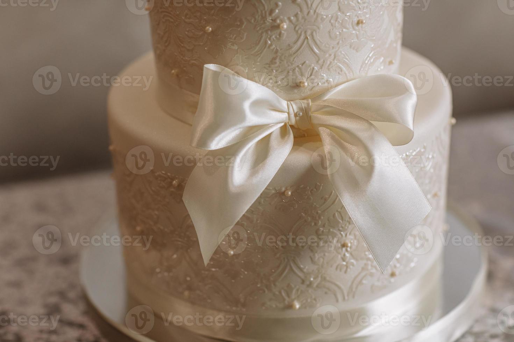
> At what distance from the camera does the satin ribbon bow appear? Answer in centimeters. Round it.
54
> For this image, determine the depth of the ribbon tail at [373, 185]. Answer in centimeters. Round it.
53
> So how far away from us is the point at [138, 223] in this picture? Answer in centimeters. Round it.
62
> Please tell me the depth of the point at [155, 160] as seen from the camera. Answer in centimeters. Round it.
57
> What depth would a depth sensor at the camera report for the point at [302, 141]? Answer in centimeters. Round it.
56
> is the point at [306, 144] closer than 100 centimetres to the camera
yes
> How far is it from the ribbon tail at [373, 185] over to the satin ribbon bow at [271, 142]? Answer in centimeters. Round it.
7
